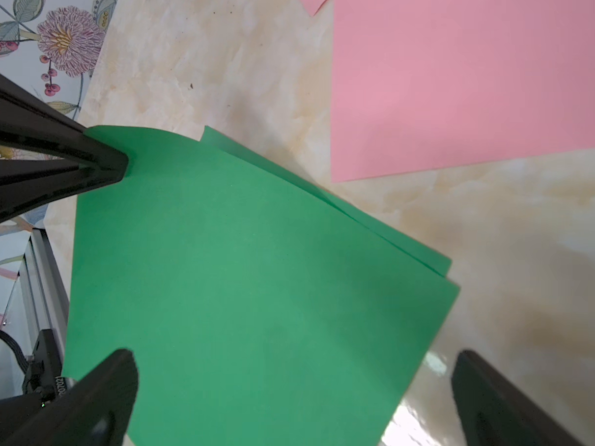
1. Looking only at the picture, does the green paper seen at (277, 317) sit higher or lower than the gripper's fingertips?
higher
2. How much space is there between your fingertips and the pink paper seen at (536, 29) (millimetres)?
134 millimetres
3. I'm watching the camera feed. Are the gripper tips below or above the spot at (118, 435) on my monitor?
above
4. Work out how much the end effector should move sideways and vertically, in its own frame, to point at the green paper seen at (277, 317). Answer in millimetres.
left by 9 millimetres, down by 37 millimetres
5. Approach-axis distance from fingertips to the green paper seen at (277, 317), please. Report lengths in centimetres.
5.4 centimetres
